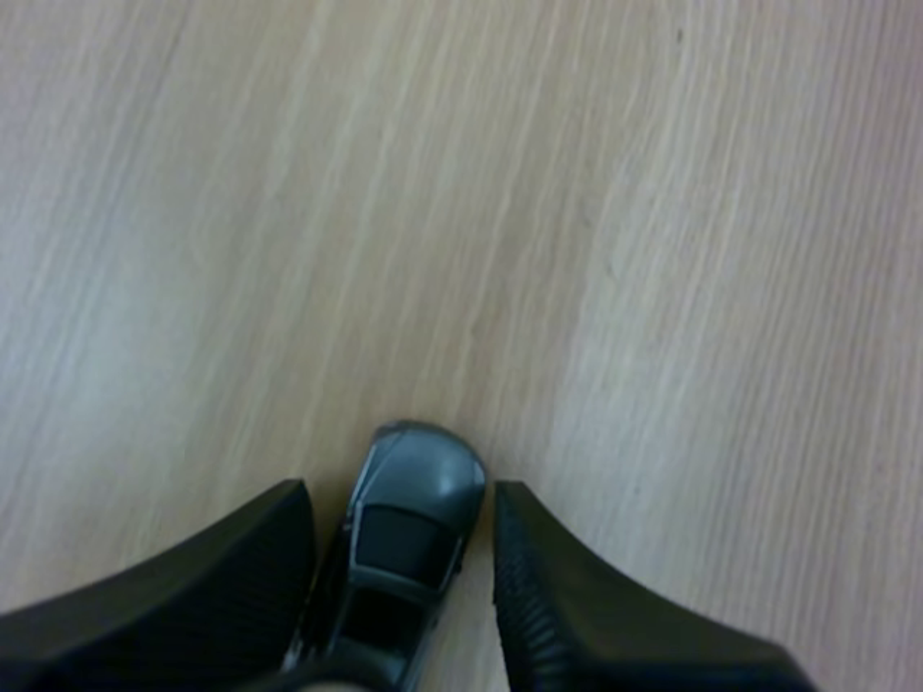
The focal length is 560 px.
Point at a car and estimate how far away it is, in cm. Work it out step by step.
Location: (414, 526)
Opposite edges: (339, 530), (455, 575)
Apparent span = √((455 - 339)² + (575 - 530)²) = 124 px
True span ≈ 2.5 cm
Distance = focal length · true span / apparent span = 560 · 2.5 / 124 = 11.3 cm
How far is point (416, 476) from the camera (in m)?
0.110
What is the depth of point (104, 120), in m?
0.121
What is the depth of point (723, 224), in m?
0.140
